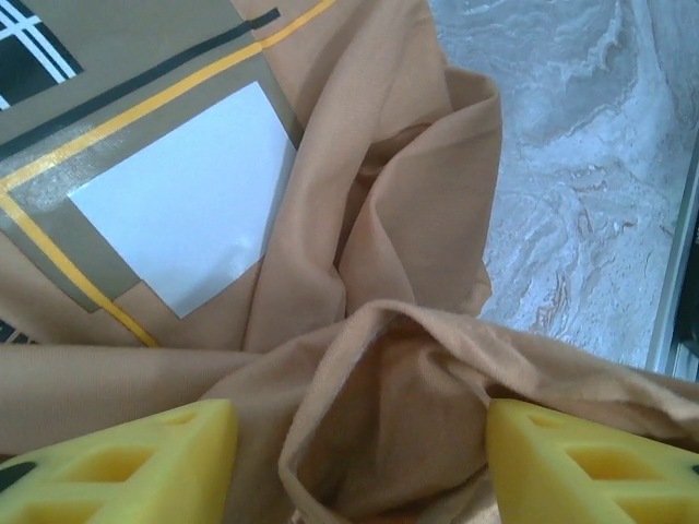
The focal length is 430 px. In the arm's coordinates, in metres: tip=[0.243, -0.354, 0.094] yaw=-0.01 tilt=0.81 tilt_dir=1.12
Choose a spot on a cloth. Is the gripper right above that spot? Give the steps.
Cloth: pixel (372, 288)
Going straight down, the gripper lands at: (351, 421)
Error right in the image ~ 0.023 m
Error up in the image ~ 0.040 m
Image right, in the arm's axes = (cos(yaw), sin(yaw)) = (cos(-0.01), sin(-0.01)) = (1.000, -0.010)
Image up, in the arm's axes = (-sin(yaw), cos(yaw)) = (0.010, 1.000)
Move = error right * image right + error up * image up = 0.023 * (1.000, -0.010) + 0.040 * (0.010, 1.000) = (0.023, 0.040) m
New position = tip + move = (0.243, -0.354) + (0.023, 0.040) = (0.266, -0.314) m
Distance to move = sqrt(0.023**2 + 0.040**2) = 0.046 m
Lined up (within 0.02 m)? 0.046 >= 0.02, so no
